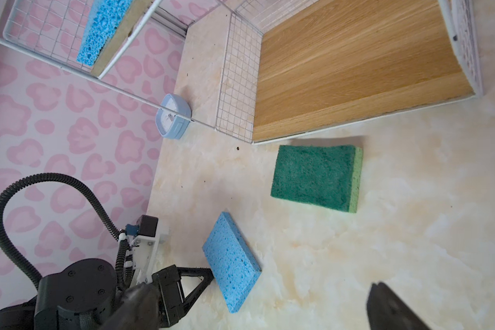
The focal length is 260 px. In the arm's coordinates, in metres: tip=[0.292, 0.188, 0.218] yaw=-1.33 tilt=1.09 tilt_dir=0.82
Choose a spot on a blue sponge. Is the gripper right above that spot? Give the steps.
Blue sponge: at (230, 257)
Going straight down, the gripper lands at: (436, 276)
Error right in the picture: about -0.270 m
Error up in the picture: about 0.013 m
Picture right, in the arm's axes = (cos(yaw), sin(yaw)) = (cos(-1.33), sin(-1.33)) = (0.238, -0.971)
Picture up, in the arm's axes = (-sin(yaw), cos(yaw)) = (0.971, 0.238)
Move = error right * picture right + error up * picture up = -0.270 * (0.238, -0.971) + 0.013 * (0.971, 0.238) = (-0.052, 0.265) m
Goal = tip + move = (0.292, 0.188) + (-0.052, 0.265) = (0.240, 0.453) m
Distance to move = sqrt((-0.052)^2 + 0.265^2) = 0.270 m
Lined up (within 0.02 m)? 0.270 >= 0.02, so no
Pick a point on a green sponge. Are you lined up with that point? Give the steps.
Green sponge: at (317, 173)
Going straight down, the gripper lands at: (436, 276)
Error right in the picture: about -0.100 m
Error up in the picture: about 0.102 m
Picture right, in the arm's axes = (cos(yaw), sin(yaw)) = (cos(-1.33), sin(-1.33)) = (0.238, -0.971)
Picture up, in the arm's axes = (-sin(yaw), cos(yaw)) = (0.971, 0.238)
Move = error right * picture right + error up * picture up = -0.100 * (0.238, -0.971) + 0.102 * (0.971, 0.238) = (0.075, 0.121) m
Goal = tip + move = (0.292, 0.188) + (0.075, 0.121) = (0.367, 0.309) m
Distance to move = sqrt(0.075^2 + 0.121^2) = 0.142 m
Lined up (within 0.02 m)? 0.142 >= 0.02, so no
